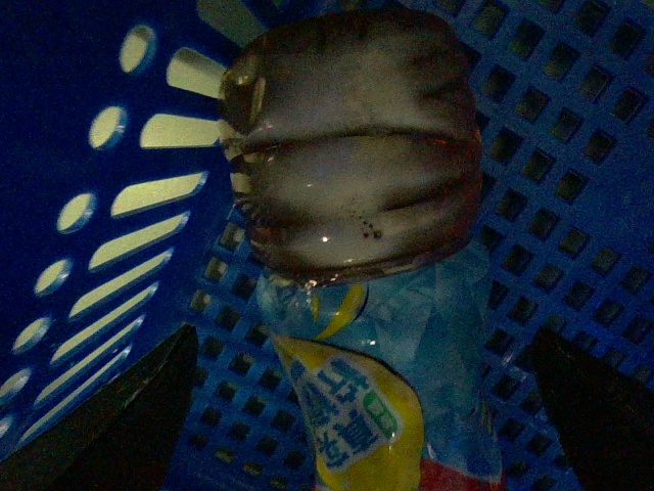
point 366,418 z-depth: 99 mm
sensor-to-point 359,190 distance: 79 mm
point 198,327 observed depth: 162 mm
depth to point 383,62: 76 mm
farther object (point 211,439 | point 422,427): point 211,439
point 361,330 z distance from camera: 88 mm
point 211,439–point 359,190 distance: 146 mm
